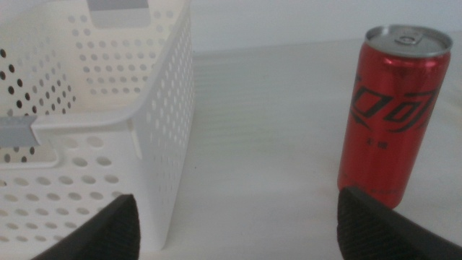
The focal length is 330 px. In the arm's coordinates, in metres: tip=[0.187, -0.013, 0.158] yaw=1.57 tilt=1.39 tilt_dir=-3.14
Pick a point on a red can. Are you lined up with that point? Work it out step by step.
Red can: at (393, 115)
Where the gripper would land, going straight down: below the image
Offset right in the image ≈ 0.104 m
Offset up in the image ≈ 0.105 m
Image right, in the arm's axes = (cos(yaw), sin(yaw)) = (cos(1.57), sin(1.57)) = (0.001, 1.000)
Image up, in the arm's axes = (-sin(yaw), cos(yaw)) = (-1.000, 0.001)
Move = offset right × image right + offset up × image up = 0.104 × (0.001, 1.000) + 0.105 × (-1.000, 0.001) = (-0.105, 0.104) m
Target = tip + move = (0.187, -0.013) + (-0.105, 0.104) = (0.082, 0.091) m
Distance to move = √((-0.105)² + 0.104²) = 0.148 m
Lined up (within 0.02 m)? 0.148 ≥ 0.02, so no
